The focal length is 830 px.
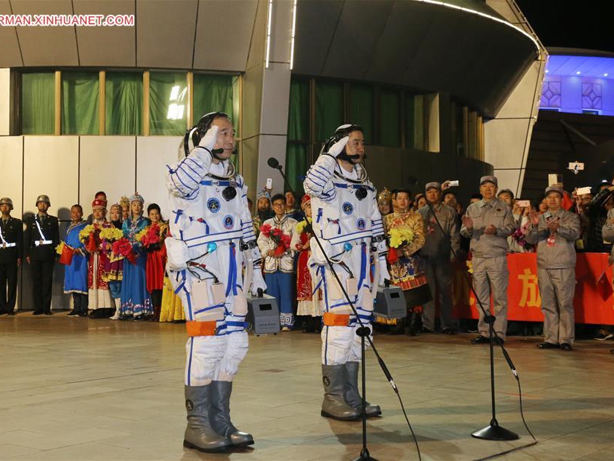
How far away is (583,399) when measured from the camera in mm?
7654

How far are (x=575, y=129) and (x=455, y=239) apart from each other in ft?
80.0

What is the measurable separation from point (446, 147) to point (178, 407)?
1648 cm

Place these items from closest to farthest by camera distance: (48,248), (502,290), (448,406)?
(448,406) → (502,290) → (48,248)

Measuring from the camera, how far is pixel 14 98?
1931 cm

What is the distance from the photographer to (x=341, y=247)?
7197 mm

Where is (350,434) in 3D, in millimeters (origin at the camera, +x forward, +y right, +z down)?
(6307, 333, 1546)

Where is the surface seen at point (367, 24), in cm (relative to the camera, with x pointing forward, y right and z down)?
(1951, 141, -482)

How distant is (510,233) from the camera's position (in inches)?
479

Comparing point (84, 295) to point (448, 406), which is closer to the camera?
point (448, 406)

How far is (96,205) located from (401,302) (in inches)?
448

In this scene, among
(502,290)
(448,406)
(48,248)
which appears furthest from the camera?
(48,248)

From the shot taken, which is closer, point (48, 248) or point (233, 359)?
point (233, 359)

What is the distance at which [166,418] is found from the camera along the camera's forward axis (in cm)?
679

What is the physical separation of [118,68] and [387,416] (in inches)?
561

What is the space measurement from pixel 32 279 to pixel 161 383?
1059 cm

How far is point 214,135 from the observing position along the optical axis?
20.2 ft

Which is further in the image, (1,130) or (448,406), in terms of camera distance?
(1,130)

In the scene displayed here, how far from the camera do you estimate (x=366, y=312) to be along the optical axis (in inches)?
286

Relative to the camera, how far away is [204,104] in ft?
64.4

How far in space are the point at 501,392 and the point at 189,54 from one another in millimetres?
13245

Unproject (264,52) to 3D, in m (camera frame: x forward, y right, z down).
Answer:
(18.28, -0.93, -3.91)

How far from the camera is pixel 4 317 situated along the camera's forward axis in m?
17.1
